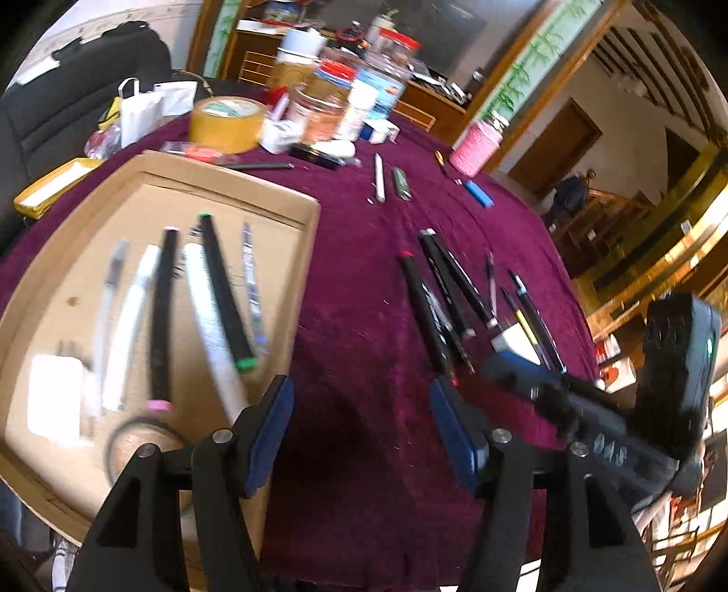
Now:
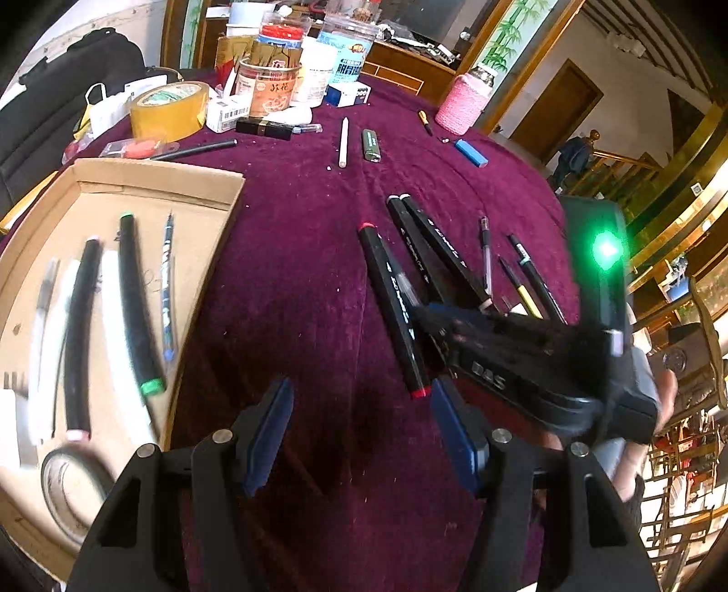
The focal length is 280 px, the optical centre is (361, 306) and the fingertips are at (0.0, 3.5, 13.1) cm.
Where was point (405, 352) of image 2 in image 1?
[438, 354]
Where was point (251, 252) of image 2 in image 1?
[315, 266]
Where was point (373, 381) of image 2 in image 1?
[415, 378]
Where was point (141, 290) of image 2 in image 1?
[226, 283]
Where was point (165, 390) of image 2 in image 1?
[258, 368]
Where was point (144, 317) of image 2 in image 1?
[233, 305]
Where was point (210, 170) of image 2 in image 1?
[286, 190]
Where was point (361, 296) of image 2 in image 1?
[404, 309]
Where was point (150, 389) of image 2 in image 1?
[248, 365]
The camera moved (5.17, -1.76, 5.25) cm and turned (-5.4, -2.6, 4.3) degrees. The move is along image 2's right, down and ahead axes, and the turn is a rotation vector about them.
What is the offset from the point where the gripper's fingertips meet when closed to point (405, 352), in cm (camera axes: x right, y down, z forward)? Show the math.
Match in image 1: (438, 354)
Lens distortion: too large to triangulate
Depth by eye ≈ 19.0 cm
Right of the camera = (x − centre x) × depth / focal length = (405 − 361) × 19.0 / 280 = 3.0 cm
Down from the camera = (y − centre y) × depth / focal length = (352 − 306) × 19.0 / 280 = 3.1 cm
Offset = (right, down, depth) − fingertips = (3.0, 3.1, 19.0) − (0.0, 3.5, 13.1) = (3.0, -0.4, 5.9) cm
Would closing now pinch that exact spot? no
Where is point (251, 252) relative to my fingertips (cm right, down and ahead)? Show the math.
Match in image 1: (315, 266)
Lens distortion: too large to triangulate
Depth by eye ≈ 20.0 cm
Right of the camera ≈ -8.4 cm
Down from the camera ≈ -4.1 cm
Offset = (right, down, depth) − fingertips = (-8.4, -4.1, 20.0) − (0.0, 3.5, 13.1) = (-8.4, -7.6, 6.9) cm
Would closing now pinch that exact spot? no
